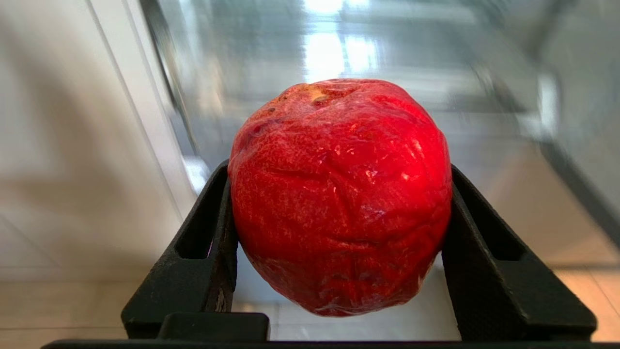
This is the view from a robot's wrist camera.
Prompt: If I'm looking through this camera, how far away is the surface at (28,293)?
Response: 100.8cm

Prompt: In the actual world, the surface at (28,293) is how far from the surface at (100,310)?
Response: 23.7cm

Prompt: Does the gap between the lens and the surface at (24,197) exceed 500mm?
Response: yes

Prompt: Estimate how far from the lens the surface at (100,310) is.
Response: 101.7cm

